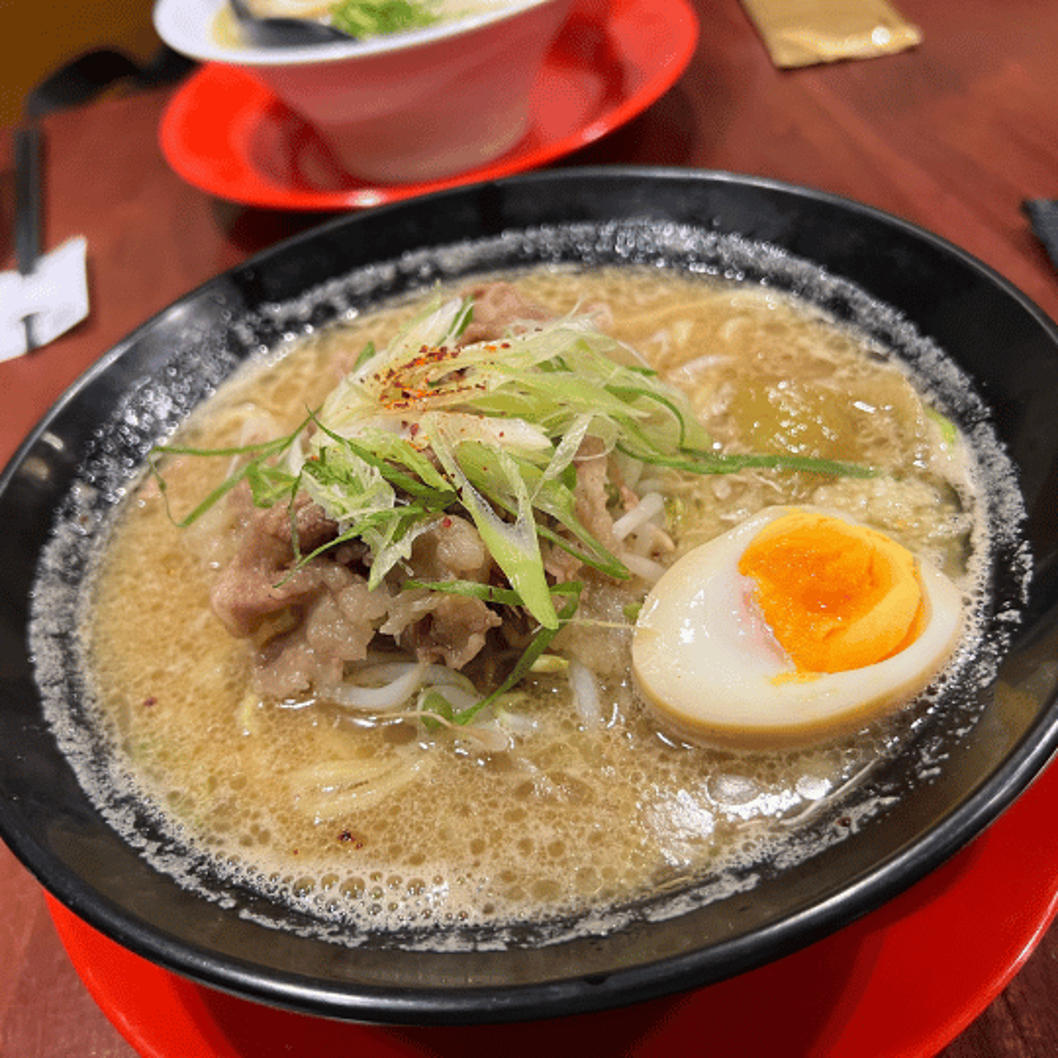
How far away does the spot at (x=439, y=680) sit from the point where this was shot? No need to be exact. ~9 inches
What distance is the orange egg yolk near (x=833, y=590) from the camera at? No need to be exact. ~8 inches
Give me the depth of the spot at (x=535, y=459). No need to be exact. ~8 inches
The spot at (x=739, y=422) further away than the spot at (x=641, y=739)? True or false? True
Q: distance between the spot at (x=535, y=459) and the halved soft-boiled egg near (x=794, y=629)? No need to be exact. ~2 inches
